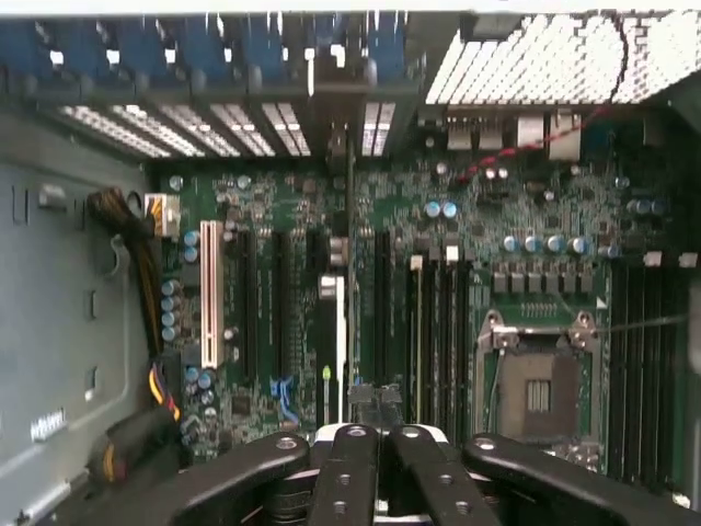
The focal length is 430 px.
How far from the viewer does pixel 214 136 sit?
0.689ft

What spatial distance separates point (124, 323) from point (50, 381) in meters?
0.059

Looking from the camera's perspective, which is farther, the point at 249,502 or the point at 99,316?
the point at 99,316

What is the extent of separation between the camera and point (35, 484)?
17.0 cm

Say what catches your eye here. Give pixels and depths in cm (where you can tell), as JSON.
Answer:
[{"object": "square metal-framed CPU socket", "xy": [537, 388], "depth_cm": 26.0}, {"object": "motherboard", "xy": [548, 264], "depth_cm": 25.9}, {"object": "gpu", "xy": [348, 308]}]

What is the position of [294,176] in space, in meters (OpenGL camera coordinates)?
(-0.034, 0.055, -0.262)

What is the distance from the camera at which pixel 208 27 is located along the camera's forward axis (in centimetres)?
13.6

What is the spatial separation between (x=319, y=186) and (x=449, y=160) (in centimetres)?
7.9

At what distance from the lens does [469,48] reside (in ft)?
0.536

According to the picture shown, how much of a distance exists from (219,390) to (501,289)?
0.594ft

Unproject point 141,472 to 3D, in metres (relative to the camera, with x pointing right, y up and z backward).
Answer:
(-0.101, -0.099, -0.207)

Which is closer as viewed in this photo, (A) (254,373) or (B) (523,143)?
(B) (523,143)

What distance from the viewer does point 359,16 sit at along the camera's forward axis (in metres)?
0.139

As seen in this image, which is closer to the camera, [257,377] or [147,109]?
[147,109]

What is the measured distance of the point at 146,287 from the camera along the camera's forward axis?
251 millimetres

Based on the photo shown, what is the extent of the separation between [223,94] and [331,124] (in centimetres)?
5.2

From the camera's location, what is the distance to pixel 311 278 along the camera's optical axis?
0.263 metres

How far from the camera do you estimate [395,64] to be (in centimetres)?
14.6
